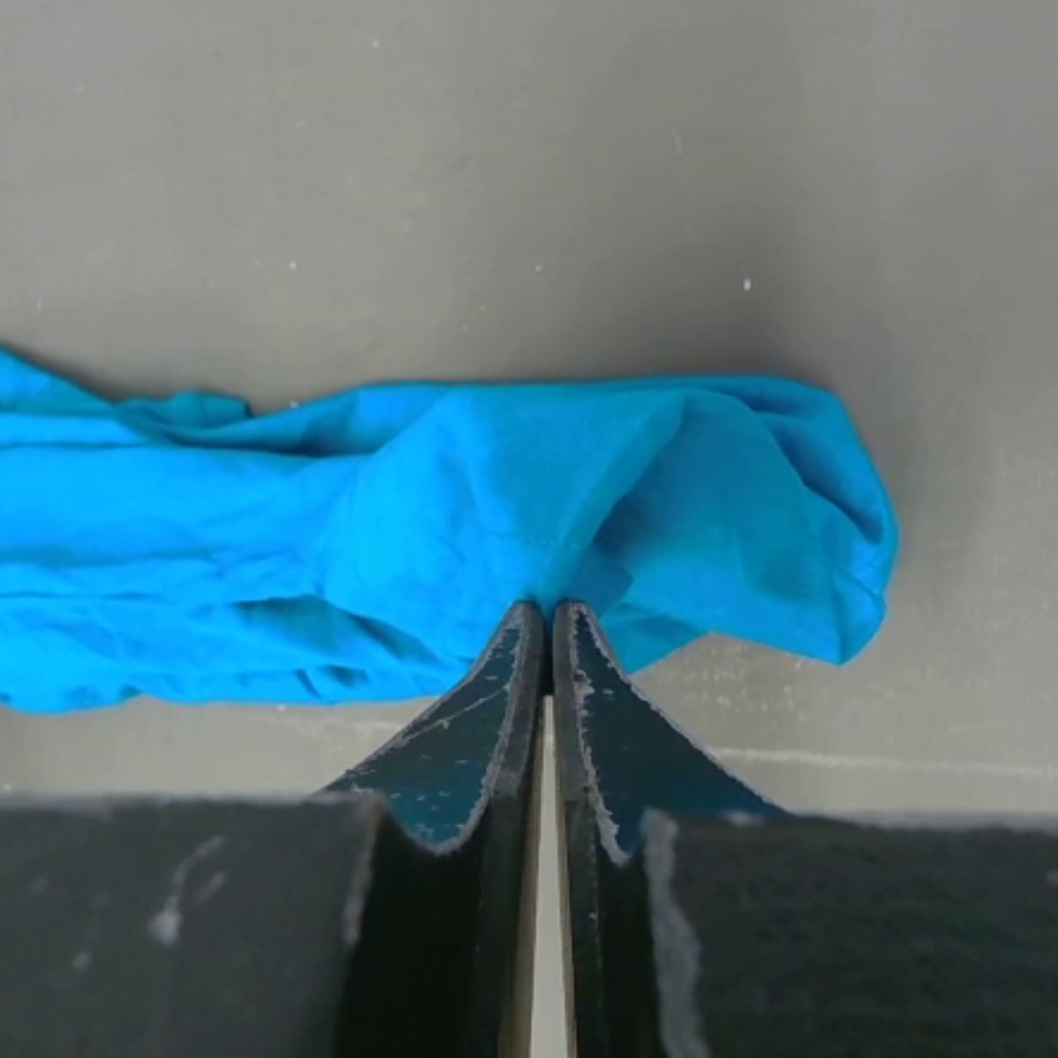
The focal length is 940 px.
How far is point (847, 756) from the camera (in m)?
0.282
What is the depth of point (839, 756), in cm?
28.3
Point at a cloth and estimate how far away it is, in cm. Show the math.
Pixel: (36, 544)
Endpoints: (338, 700), (356, 391)
Size in pixels = sqrt((356 - 338)^2 + (700 - 391)^2) = 310 px
Real size: about 10.5 cm
Distance = focal length * real size / size in pixels = 940 * 10.5 / 310 = 31.8 cm
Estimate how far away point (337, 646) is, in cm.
29.6
